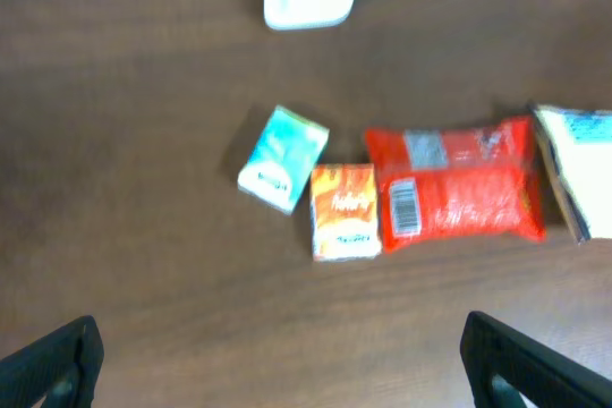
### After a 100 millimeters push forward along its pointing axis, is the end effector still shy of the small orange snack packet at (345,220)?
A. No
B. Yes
B. Yes

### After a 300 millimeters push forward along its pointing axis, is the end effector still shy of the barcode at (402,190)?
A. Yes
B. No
B. No

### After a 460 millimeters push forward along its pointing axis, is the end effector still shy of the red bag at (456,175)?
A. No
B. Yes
A. No

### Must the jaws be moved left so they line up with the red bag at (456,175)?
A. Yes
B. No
B. No

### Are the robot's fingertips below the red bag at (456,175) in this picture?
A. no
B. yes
B. yes

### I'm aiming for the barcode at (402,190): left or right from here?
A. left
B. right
B. right

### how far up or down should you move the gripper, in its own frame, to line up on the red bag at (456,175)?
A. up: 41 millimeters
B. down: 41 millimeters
B. down: 41 millimeters

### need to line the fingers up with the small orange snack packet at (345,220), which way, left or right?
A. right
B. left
A. right

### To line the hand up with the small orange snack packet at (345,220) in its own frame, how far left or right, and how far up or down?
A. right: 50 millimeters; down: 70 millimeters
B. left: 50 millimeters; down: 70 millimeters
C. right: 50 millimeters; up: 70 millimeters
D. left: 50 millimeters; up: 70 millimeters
A. right: 50 millimeters; down: 70 millimeters

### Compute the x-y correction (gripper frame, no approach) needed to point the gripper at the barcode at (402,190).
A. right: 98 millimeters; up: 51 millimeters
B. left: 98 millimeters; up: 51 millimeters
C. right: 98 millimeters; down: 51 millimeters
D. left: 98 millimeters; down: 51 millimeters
C. right: 98 millimeters; down: 51 millimeters

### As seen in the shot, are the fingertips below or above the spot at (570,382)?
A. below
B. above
B. above

